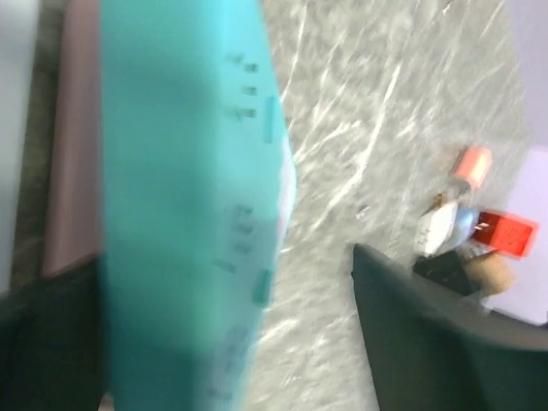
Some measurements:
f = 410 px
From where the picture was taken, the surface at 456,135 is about 481mm away.
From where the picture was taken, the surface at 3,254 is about 123mm away.
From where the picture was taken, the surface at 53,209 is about 148mm away.
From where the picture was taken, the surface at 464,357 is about 71mm away.
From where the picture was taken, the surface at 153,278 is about 98mm away.
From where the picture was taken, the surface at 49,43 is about 137mm away.
